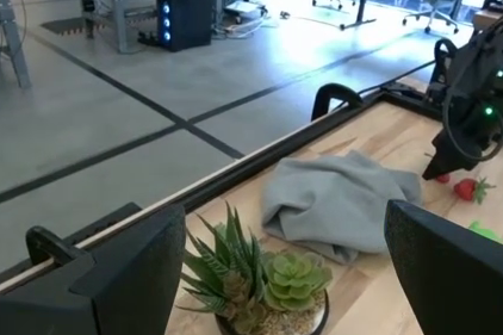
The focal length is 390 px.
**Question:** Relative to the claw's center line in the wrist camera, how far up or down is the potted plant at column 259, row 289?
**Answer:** 6.1in down.

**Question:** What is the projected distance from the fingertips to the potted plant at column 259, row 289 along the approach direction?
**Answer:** About 6.3in.

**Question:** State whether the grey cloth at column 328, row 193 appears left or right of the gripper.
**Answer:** Right.

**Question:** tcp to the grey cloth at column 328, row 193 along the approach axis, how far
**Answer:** About 12.8in.

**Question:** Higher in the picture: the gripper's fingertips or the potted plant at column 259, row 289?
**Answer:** The gripper's fingertips.

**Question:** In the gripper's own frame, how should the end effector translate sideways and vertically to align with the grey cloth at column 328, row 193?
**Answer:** 3.4in right; 6.0in down.

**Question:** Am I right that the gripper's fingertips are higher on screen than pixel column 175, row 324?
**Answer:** Yes.

